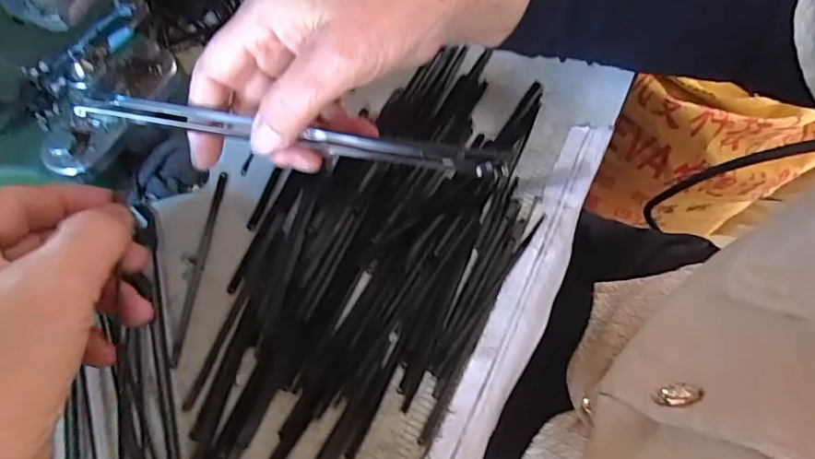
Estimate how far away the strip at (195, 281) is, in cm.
25.6
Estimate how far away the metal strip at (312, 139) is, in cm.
23.5
